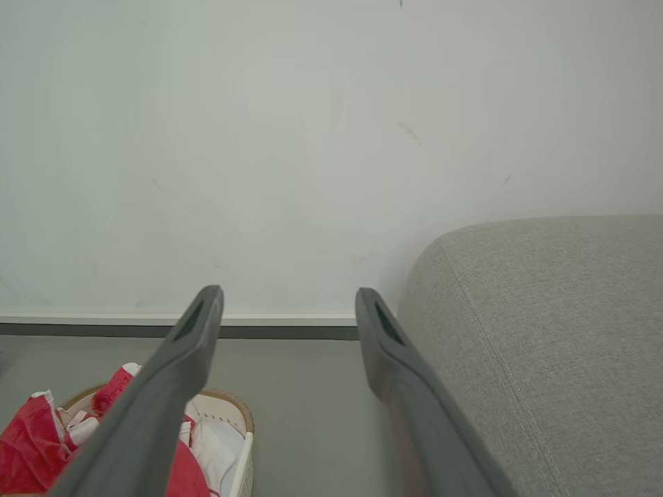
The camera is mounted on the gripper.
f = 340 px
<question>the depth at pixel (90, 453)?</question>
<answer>5.0 centimeters</answer>
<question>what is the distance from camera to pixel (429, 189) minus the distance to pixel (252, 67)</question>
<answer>9.0 centimeters</answer>
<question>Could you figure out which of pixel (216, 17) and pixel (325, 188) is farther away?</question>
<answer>pixel (325, 188)</answer>
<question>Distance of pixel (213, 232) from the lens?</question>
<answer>62.7 centimeters</answer>
